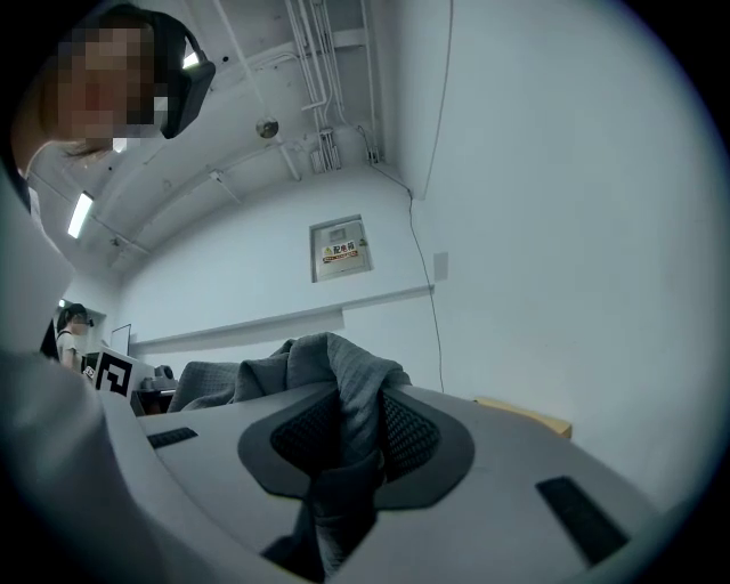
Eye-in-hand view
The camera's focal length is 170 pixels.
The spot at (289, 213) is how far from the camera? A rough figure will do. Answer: 60 inches
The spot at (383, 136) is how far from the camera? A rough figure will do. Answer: 54 inches
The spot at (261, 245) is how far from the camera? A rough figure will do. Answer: 56 inches
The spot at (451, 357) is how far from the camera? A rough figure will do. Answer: 40 inches
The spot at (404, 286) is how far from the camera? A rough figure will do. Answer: 45 inches
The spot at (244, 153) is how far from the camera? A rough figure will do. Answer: 52 inches
